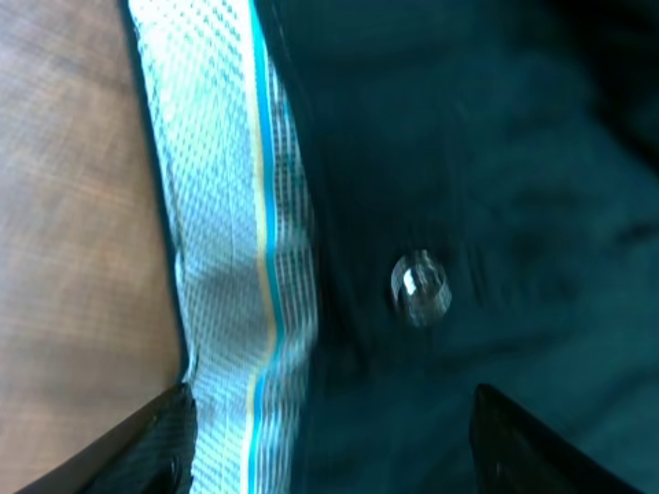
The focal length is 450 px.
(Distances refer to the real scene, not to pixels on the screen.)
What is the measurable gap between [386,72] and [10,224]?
8.2cm

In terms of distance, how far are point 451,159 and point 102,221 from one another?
85 millimetres

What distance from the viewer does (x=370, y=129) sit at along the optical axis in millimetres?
106

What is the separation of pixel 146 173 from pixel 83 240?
0.018 meters

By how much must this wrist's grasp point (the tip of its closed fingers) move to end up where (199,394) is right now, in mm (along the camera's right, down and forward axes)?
(-32, 2, 13)

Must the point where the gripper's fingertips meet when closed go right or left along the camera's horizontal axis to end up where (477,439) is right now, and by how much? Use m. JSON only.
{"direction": "right", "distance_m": 0.030}

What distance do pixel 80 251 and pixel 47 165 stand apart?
1.7 cm

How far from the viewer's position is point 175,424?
8.3 centimetres

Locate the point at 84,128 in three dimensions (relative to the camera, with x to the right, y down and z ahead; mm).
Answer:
(-44, -21, 80)

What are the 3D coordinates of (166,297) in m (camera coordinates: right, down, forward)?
(-0.036, 0.011, 0.099)

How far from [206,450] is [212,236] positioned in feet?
0.188

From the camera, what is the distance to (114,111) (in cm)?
8.1

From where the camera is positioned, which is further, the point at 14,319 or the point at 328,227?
the point at 328,227

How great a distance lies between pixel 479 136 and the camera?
11.9 centimetres

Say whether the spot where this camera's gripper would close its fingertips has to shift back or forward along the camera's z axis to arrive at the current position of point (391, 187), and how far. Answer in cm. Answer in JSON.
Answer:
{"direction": "forward", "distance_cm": 1.9}

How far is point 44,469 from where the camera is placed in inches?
4.02

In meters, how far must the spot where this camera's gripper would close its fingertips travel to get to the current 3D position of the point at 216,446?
0.040

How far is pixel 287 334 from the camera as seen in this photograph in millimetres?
114

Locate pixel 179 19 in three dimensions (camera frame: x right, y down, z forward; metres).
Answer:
(-0.027, -0.041, 0.080)

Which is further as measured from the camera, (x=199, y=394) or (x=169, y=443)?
(x=199, y=394)

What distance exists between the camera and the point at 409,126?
0.360 feet

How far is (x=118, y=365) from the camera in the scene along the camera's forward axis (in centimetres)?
10.0

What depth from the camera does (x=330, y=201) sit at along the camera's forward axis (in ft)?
0.357

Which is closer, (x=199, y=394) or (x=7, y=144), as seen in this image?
(x=7, y=144)
